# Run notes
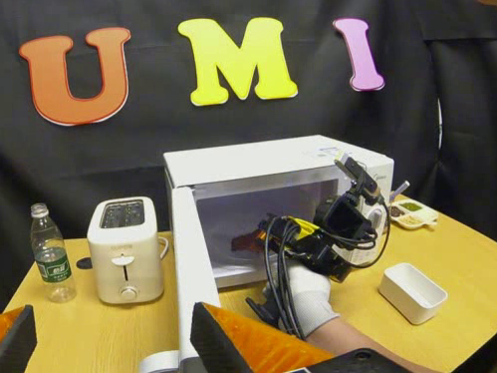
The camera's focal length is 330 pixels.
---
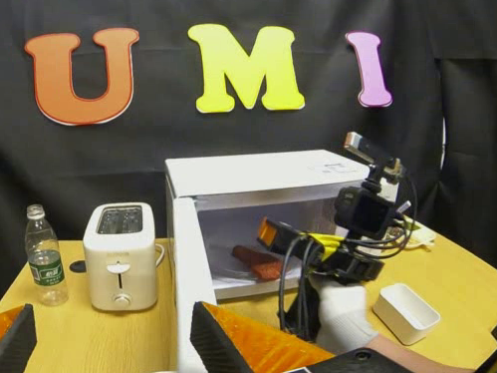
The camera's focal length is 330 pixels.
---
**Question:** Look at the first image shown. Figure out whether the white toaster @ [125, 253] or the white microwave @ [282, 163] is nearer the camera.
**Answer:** Of the white microwave @ [282, 163] and the white toaster @ [125, 253], the lower depth value goes to the white toaster.

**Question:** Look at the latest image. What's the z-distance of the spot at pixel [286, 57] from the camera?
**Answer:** The estimated depth of the spot at pixel [286, 57] from the camera is 918 mm.

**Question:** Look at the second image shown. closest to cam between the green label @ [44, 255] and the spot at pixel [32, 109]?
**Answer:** Comparing the green label @ [44, 255] and the spot at pixel [32, 109], the smaller distance from the camera belongs to the green label @ [44, 255].

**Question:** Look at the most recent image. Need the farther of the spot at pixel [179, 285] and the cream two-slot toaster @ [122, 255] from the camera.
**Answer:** Between the spot at pixel [179, 285] and the cream two-slot toaster @ [122, 255], the object deeper in the scene is the cream two-slot toaster @ [122, 255].

